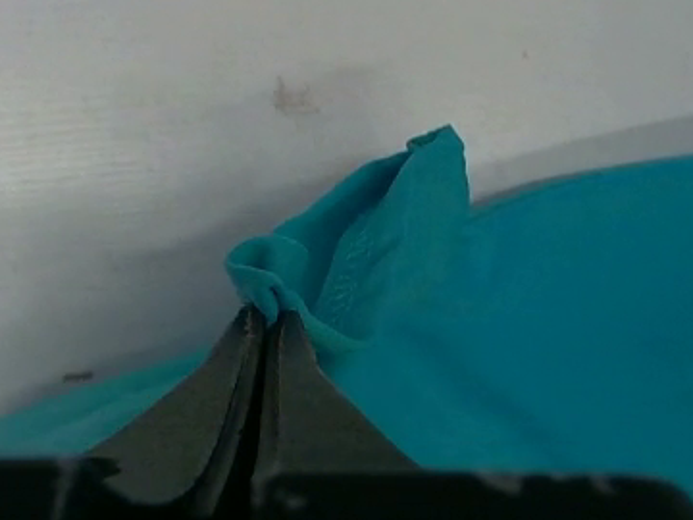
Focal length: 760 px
[request] Tell me if the point at (665, 353) is farther away than the point at (83, 104).
[reply] Yes.
[request] Tell me if the point at (116, 314) is farther away than the point at (628, 91).
[reply] No.
[request] Tell me if the point at (684, 278) is farther away than the point at (233, 324).
[reply] Yes.
[request] camera to the point at (189, 101) distance pls
[centimeters] Round it. Spell it out.
[reply] Twenty-seven centimetres.
[request] How far is the point at (665, 353) to the point at (233, 324)? [centimeters] Round it. Spell it out.
[reply] Twenty-eight centimetres.
[request] how far is it the point at (83, 104) to the point at (116, 314)
[centimeters] Round it. Spell it out.
[reply] Eight centimetres.
